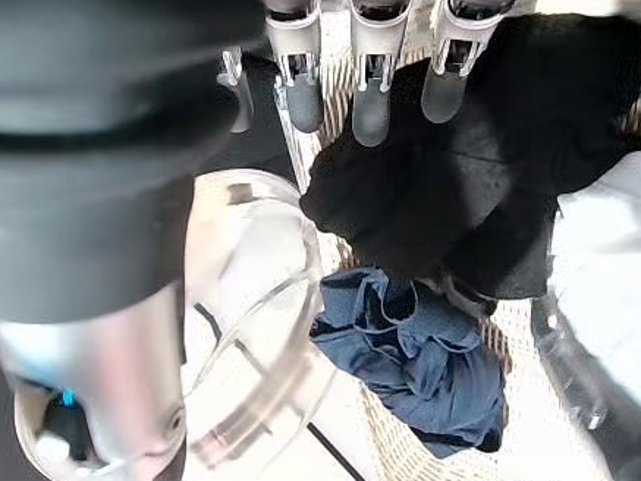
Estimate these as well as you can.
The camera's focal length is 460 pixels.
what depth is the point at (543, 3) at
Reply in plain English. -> From the lens, the point at (543, 3) is about 22.0 centimetres away.
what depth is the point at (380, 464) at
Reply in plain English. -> From the lens, the point at (380, 464) is about 45.7 centimetres away.
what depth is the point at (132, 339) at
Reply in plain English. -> From the lens, the point at (132, 339) is about 6.9 centimetres away.
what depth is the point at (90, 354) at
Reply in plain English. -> From the lens, the point at (90, 354) is about 6.8 centimetres away.
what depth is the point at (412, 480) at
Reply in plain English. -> From the lens, the point at (412, 480) is about 45.9 centimetres away.
